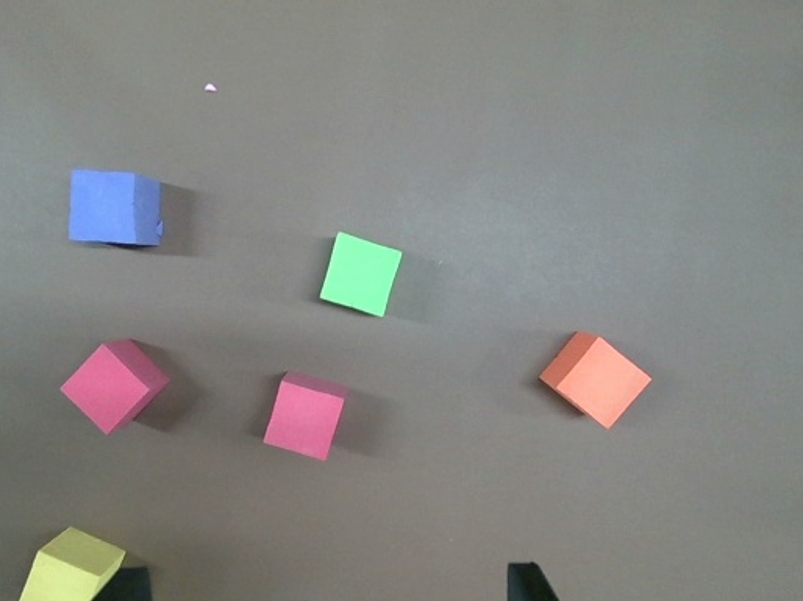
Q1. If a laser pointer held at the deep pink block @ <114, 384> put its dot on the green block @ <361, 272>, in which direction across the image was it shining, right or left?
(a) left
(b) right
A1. (b)

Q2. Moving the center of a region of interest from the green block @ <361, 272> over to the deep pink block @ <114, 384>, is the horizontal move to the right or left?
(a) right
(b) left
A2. (b)

